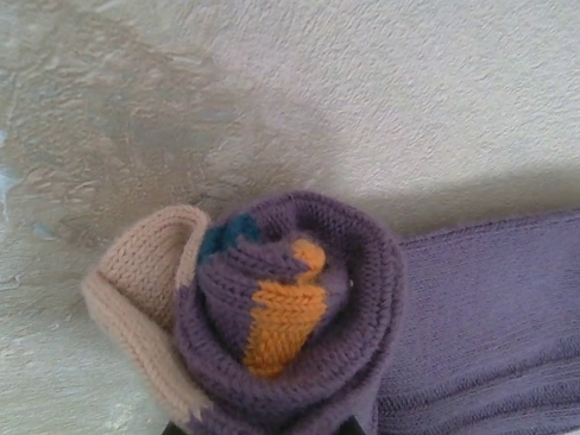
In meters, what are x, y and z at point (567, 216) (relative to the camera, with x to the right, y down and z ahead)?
(0.069, 0.000, 0.121)

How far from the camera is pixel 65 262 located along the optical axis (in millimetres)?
90

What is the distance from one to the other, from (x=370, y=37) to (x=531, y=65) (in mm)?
43

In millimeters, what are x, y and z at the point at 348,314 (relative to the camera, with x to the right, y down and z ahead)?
(9, 16, 76)

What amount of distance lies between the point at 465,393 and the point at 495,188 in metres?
0.057

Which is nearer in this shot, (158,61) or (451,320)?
(158,61)

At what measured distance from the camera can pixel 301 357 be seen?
0.231 feet

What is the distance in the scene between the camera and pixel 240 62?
86 mm

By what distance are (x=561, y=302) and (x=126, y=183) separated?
0.397 ft

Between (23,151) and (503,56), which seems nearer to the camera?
(23,151)

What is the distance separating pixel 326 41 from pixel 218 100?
0.079 ft

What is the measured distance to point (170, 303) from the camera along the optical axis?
0.259 ft

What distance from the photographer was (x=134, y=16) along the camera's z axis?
77mm

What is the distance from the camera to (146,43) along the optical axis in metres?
0.079

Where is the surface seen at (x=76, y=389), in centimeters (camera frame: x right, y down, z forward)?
(-5.0, 4.0, 10.4)

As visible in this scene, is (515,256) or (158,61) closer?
(158,61)

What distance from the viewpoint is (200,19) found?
81 mm

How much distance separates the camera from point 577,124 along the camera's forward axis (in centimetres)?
12.3

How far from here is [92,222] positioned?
0.089 meters

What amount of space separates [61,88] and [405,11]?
0.067m

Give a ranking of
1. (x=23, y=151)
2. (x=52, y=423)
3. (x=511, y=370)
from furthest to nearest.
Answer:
(x=511, y=370)
(x=52, y=423)
(x=23, y=151)

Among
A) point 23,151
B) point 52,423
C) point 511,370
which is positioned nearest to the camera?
point 23,151

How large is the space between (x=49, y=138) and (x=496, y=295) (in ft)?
0.369
